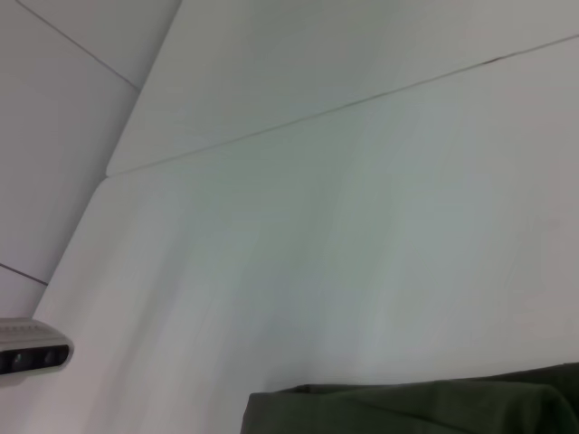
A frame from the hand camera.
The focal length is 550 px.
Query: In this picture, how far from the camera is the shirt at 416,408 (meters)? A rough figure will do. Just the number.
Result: 0.32
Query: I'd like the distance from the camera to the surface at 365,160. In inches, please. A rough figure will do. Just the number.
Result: 19
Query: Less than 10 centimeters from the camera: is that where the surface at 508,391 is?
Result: No
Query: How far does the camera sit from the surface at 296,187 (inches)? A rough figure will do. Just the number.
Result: 21
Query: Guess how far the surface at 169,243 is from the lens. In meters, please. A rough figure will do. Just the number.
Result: 0.66
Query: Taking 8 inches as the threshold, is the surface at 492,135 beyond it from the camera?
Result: Yes
